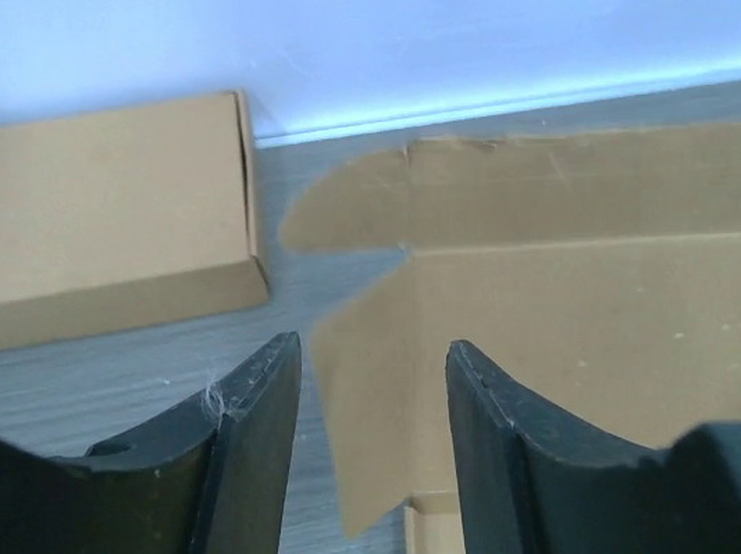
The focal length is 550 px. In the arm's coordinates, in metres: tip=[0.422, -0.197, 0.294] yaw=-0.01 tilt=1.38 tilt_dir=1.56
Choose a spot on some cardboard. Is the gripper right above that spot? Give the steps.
Cardboard: at (107, 221)
Where the gripper would land: (372, 487)
Error right in the image ≈ -0.213 m
Error up in the image ≈ 0.191 m
Image right, in the arm's axes = (cos(yaw), sin(yaw)) = (cos(-0.01), sin(-0.01)) = (1.000, -0.010)
Image up, in the arm's axes = (-sin(yaw), cos(yaw)) = (0.010, 1.000)
Move = error right × image right + error up × image up = -0.213 × (1.000, -0.010) + 0.191 × (0.010, 1.000) = (-0.211, 0.193) m
New position = tip + move = (0.422, -0.197) + (-0.211, 0.193) = (0.211, -0.004) m
Distance to move = √((-0.211)² + 0.193²) = 0.286 m
Lined up (within 0.02 m)? 0.286 ≥ 0.02, so no
